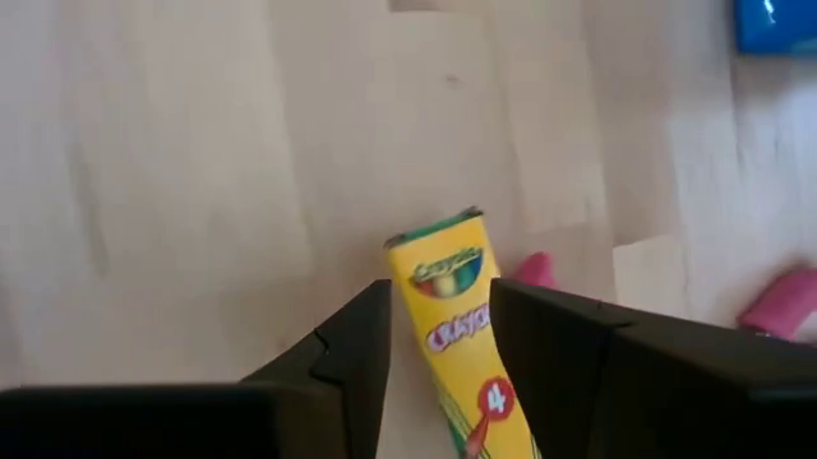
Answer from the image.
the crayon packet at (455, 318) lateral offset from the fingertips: 0.6 centimeters right.
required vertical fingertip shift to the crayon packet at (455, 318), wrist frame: 2.2 centimeters down.
